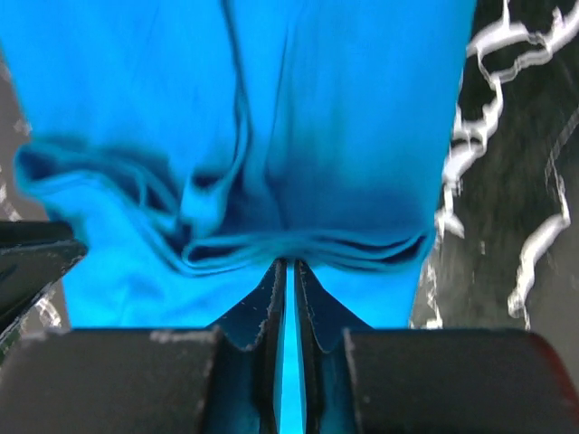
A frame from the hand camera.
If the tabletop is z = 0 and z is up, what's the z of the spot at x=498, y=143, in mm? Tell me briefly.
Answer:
It's 0 millimetres up.
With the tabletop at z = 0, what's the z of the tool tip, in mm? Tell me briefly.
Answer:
The drop is 34 millimetres.
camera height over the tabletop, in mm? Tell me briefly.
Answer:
It's 152 millimetres up.
